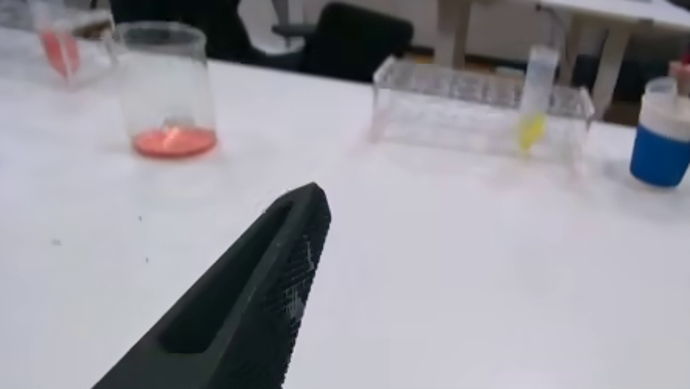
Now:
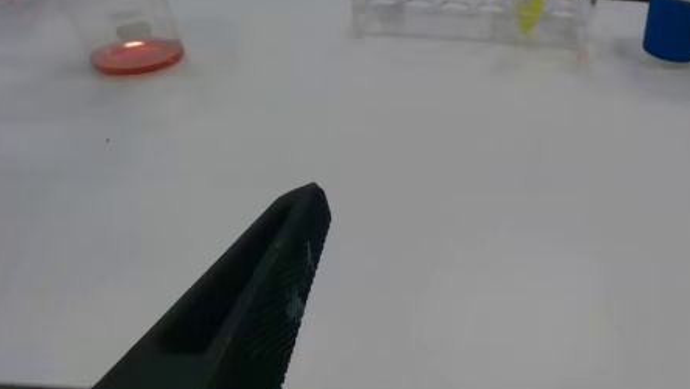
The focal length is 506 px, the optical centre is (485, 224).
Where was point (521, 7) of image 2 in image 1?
[523, 128]
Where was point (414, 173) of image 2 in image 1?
[417, 271]
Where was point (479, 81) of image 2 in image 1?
[481, 190]
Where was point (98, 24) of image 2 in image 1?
[149, 113]
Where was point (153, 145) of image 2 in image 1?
[180, 225]
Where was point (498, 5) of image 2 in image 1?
[502, 123]
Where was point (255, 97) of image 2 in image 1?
[277, 188]
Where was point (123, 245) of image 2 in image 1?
[145, 318]
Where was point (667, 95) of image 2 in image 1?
[649, 216]
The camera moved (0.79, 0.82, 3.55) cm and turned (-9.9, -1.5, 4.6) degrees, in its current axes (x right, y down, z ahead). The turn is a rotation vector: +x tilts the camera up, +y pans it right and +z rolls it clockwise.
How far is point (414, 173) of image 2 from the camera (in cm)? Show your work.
Same point in image 1: (417, 271)
Lens distortion: small
With the camera's turn undone = (417, 271) rotated by (9.9, 1.5, -4.6) degrees = (431, 188)
Parallax in x = 431 - 414 = 17 px
Pixels from centre = 431 - 485 = -54 px
Depth = (focal length * move right - pixels from centre * move ahead) / parallax = (506 * 0.79 - (-54) * 3.55) / 17 = (399.74 - (-191.7)) / 17 = 591.44 / 17 = 34.8 cm
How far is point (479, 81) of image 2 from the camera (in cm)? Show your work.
Same point in image 1: (481, 190)
Lens distortion: small
With the camera's turn undone = (481, 190) rotated by (9.9, 1.5, -4.6) degrees = (488, 100)
Parallax in y = 100 - 81 = 19 px
Pixels from centre = 100 - 224 = -124 px
Depth = (focal length * move down - pixels from centre * move ahead) / parallax = (506 * 0.82 - (-124) * 3.55) / 19 = (414.92 - (-440.2)) / 19 = 855.12 / 19 = 45.0 cm
